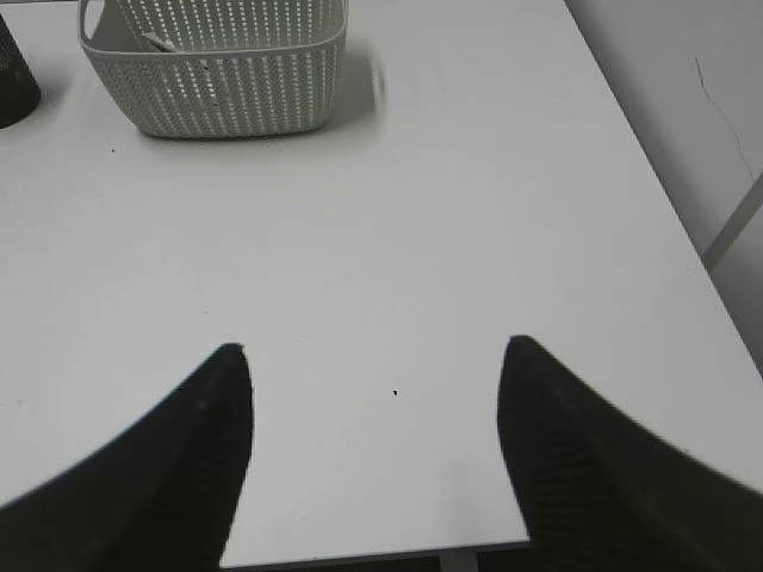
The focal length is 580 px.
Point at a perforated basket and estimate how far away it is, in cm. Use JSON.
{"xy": [215, 72], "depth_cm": 43.8}
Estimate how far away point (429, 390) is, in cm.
36.0
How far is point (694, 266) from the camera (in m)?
0.42
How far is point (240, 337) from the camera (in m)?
0.38
